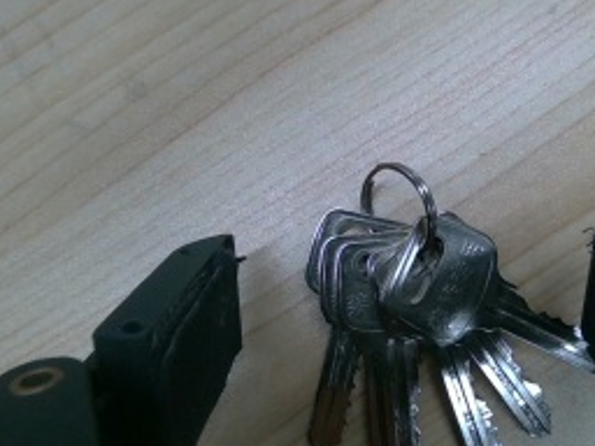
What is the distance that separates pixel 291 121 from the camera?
4.61 inches

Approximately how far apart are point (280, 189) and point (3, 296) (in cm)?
6.7

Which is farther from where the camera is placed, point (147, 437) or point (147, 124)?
point (147, 124)

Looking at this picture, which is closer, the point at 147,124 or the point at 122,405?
the point at 122,405

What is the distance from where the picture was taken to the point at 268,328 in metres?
0.112

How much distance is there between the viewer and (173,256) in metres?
0.086

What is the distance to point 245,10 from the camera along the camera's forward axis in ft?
0.400

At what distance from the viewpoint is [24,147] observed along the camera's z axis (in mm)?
125

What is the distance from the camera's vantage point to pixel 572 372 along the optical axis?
4.00 inches

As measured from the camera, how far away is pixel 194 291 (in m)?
0.077

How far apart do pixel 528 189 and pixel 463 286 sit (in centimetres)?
2.8

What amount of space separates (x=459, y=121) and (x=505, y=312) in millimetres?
44

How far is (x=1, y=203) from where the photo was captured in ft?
0.405

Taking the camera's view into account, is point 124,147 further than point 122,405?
Yes

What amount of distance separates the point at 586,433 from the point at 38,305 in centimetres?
12.4

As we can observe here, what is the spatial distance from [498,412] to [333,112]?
0.076 m

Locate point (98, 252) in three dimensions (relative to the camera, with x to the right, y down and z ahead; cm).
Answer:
(-4.4, 0.7, 11.9)

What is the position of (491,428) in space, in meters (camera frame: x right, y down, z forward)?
(0.041, 0.044, 0.102)

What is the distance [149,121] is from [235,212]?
2.9cm

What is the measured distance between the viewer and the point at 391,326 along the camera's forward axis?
4.05 inches

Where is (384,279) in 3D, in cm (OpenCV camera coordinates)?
(1.8, 1.2, 10.3)
